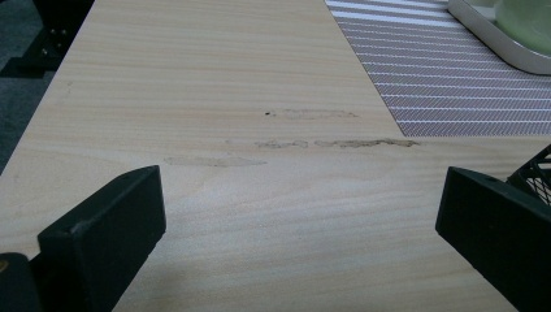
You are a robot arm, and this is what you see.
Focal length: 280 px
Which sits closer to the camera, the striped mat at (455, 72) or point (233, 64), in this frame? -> Point (233, 64)
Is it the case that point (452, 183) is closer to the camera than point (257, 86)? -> Yes
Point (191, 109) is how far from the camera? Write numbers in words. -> Six inches
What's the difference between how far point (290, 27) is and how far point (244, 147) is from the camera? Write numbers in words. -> Four inches
